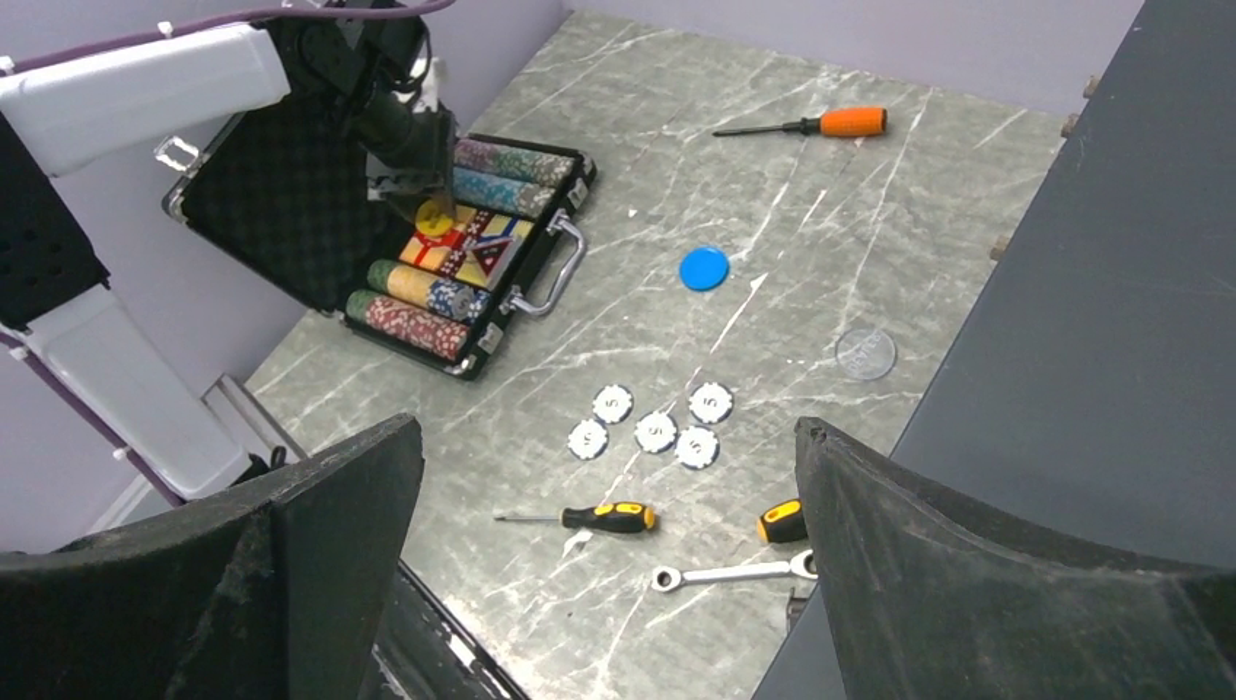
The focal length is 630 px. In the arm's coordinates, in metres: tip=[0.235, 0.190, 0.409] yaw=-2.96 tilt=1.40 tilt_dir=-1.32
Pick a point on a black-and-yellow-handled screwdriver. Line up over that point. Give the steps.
Black-and-yellow-handled screwdriver: pixel (628, 518)
Going straight down, the gripper lands at: (797, 616)
Gap right in the image ≈ -0.129 m
Gap up in the image ≈ 0.081 m
Image right, in the arm's axes = (cos(yaw), sin(yaw)) = (cos(-2.96), sin(-2.96)) = (-0.984, -0.181)
Image up, in the arm's axes = (-sin(yaw), cos(yaw)) = (0.181, -0.984)
Move = gap right · image right + gap up · image up = -0.129 · (-0.984, -0.181) + 0.081 · (0.181, -0.984) = (0.142, -0.056) m
New position = tip + move = (0.235, 0.190) + (0.142, -0.056) = (0.377, 0.134) m
Length of the move = √(0.142² + (-0.056)²) = 0.153 m
Already lined up (within 0.02 m)? 0.153 ≥ 0.02, so no
